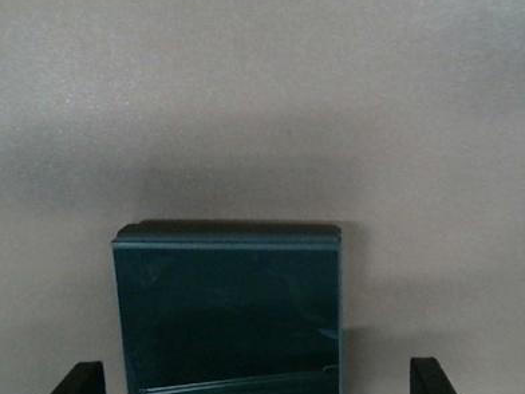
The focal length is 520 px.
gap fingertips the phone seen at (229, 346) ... 1.2 cm
